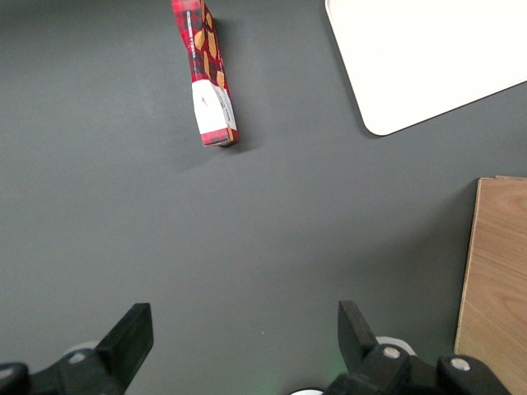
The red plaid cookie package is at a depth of 46.9 cm.
